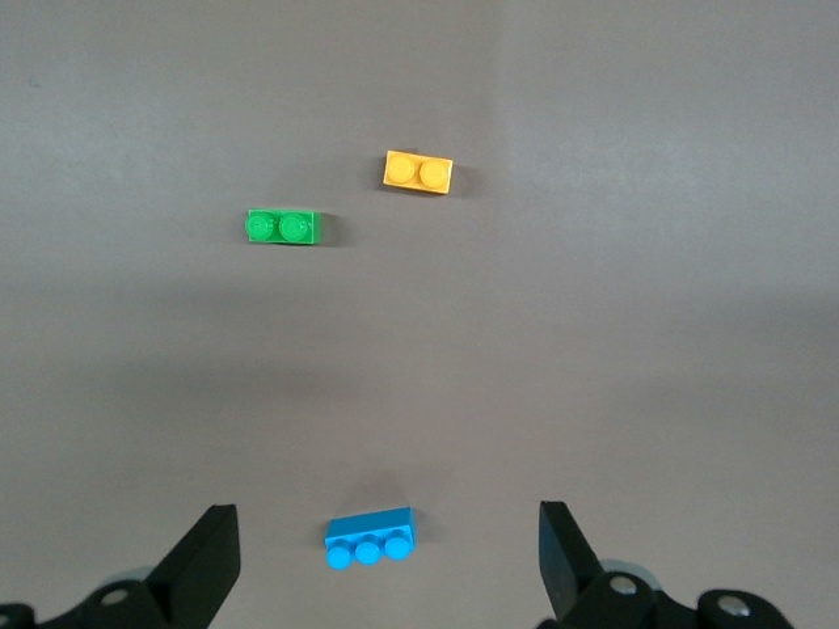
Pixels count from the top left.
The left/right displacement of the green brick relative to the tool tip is 12.1 cm left.
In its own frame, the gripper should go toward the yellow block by 0.4 cm right and 17.2 cm up.
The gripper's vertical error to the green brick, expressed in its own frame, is 12.1 cm up.
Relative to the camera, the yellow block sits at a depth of 47.6 cm.
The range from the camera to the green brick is 47.5 cm.
